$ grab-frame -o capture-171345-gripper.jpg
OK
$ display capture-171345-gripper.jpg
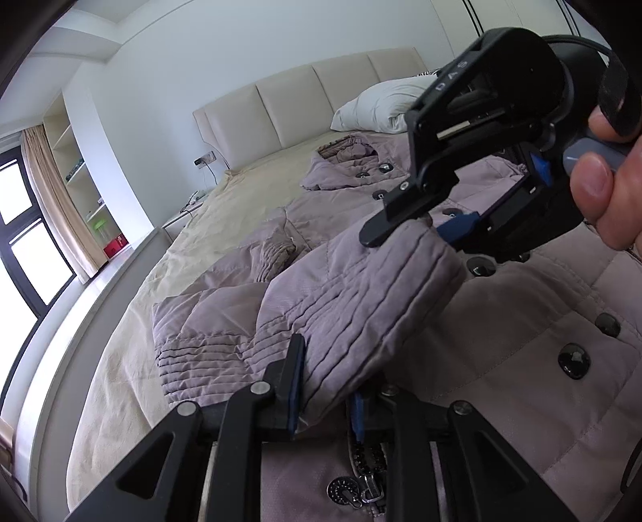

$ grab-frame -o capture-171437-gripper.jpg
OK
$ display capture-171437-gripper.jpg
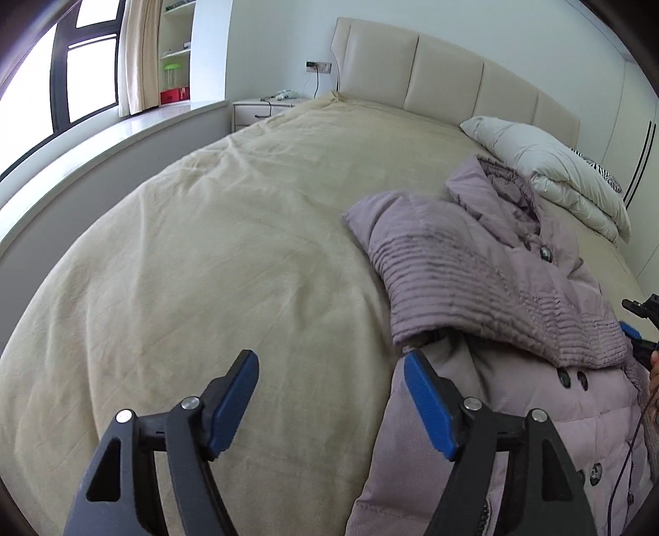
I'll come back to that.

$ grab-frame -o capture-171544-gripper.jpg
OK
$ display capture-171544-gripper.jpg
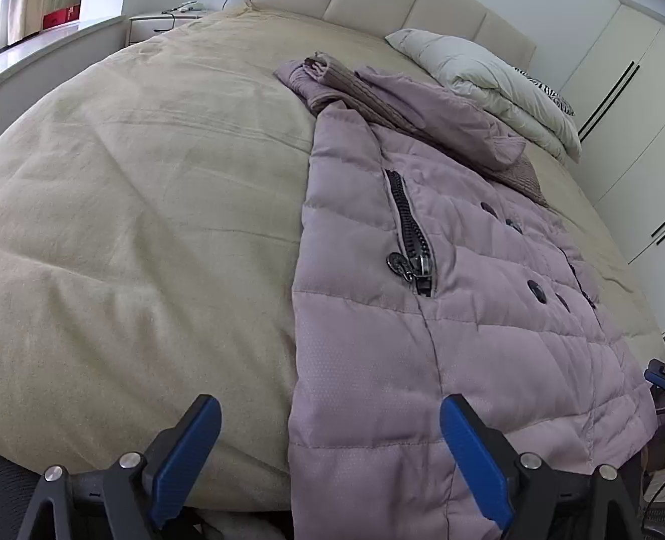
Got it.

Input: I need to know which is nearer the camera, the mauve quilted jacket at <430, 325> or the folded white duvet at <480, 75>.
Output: The mauve quilted jacket, it seems.
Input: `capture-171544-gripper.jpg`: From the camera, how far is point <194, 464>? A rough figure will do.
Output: I'd say 73 mm.
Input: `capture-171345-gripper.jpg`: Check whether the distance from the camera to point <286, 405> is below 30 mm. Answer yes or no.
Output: No
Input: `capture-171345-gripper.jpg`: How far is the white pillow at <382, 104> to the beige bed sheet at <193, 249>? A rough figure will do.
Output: Around 950 mm.
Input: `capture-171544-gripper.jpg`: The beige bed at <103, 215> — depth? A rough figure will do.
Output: Its depth is about 157 mm.
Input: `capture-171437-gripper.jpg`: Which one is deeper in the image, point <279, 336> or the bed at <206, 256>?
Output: Farther: the bed at <206, 256>
